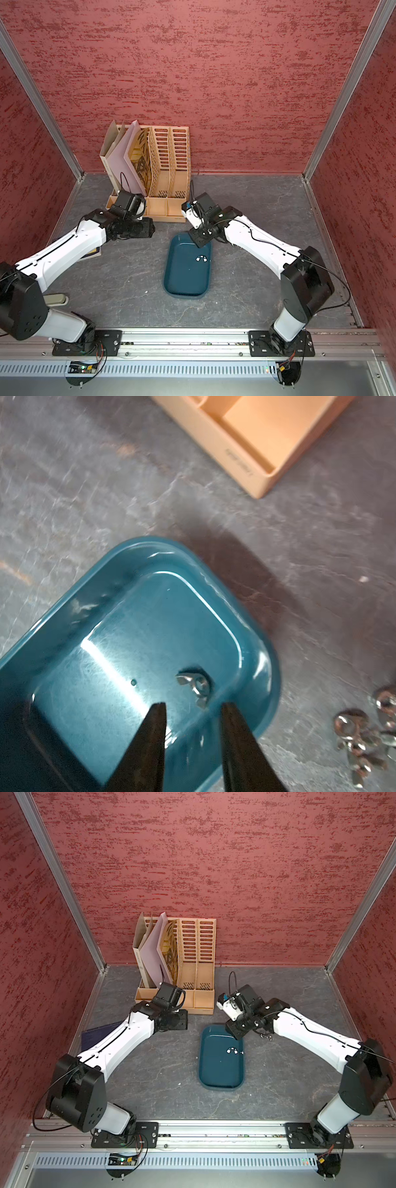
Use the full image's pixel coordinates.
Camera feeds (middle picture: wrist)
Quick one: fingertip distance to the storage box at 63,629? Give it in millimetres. 152 mm
